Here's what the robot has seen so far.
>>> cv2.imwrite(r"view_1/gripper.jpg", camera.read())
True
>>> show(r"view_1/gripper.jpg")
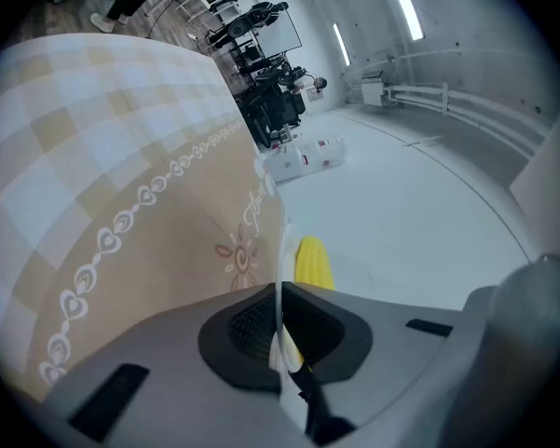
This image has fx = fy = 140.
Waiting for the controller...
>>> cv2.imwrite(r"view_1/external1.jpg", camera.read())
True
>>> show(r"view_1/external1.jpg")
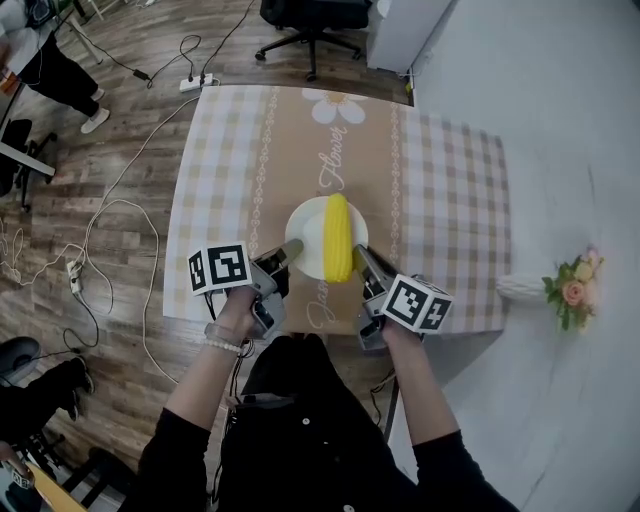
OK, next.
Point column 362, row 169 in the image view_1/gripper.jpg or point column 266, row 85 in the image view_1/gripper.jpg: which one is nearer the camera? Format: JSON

{"result": "point column 266, row 85 in the image view_1/gripper.jpg"}

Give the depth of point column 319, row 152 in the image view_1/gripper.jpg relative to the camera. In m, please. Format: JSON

{"result_m": 1.273}

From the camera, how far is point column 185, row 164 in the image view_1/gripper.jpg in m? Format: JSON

{"result_m": 0.142}

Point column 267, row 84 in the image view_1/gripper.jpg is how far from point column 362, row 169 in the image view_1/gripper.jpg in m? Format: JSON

{"result_m": 1.094}

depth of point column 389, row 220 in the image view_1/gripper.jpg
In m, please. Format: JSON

{"result_m": 0.728}

